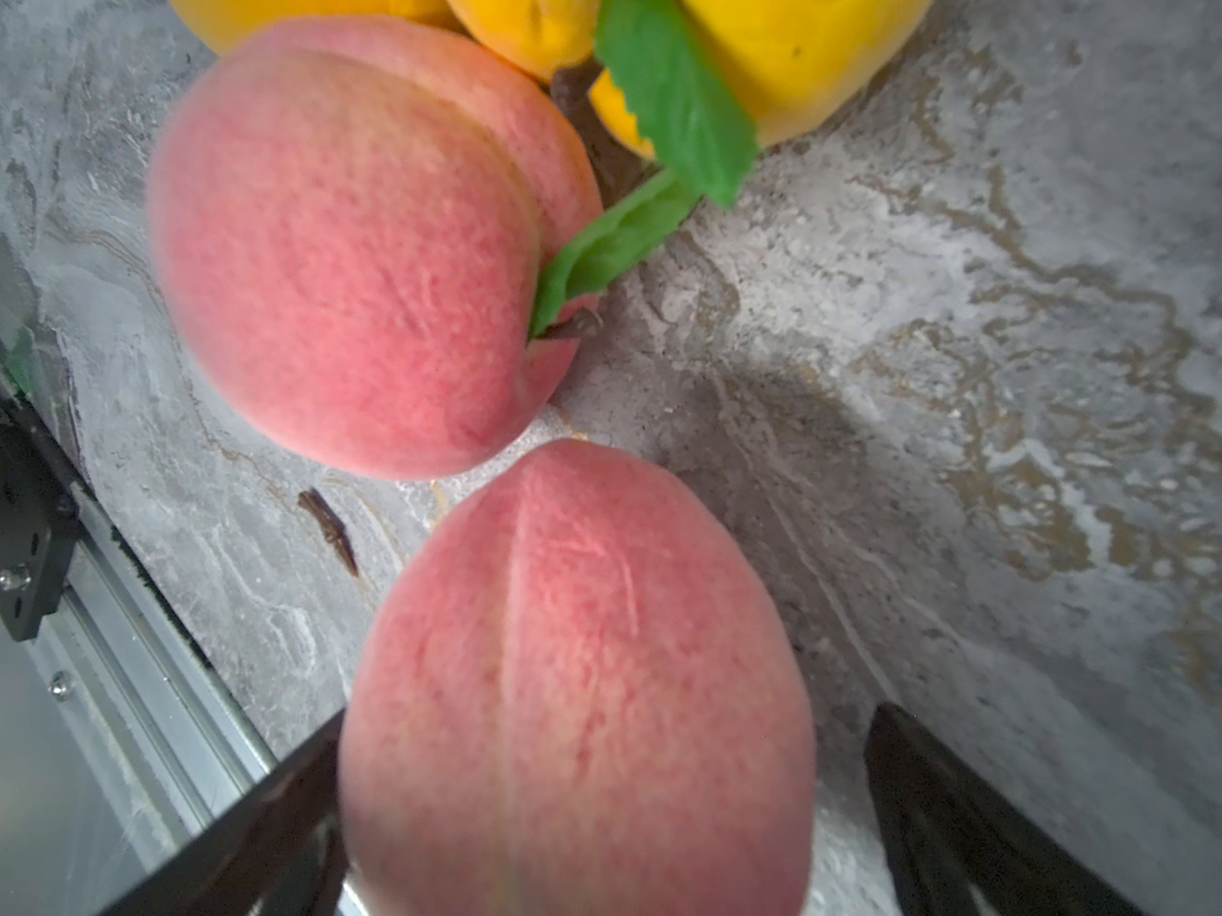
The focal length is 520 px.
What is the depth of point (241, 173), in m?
0.07
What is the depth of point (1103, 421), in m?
0.09
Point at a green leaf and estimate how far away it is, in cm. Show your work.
Position in the image: (695, 120)
Edge pixels: (636, 116), (715, 68)
Apparent span = sqrt((715 - 636)^2 + (116 - 68)^2) = 92 px
True span: about 1.1 cm
Distance = focal length * true span / apparent span = 520 * 1.1 / 92 = 6.2 cm
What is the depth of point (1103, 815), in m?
0.09
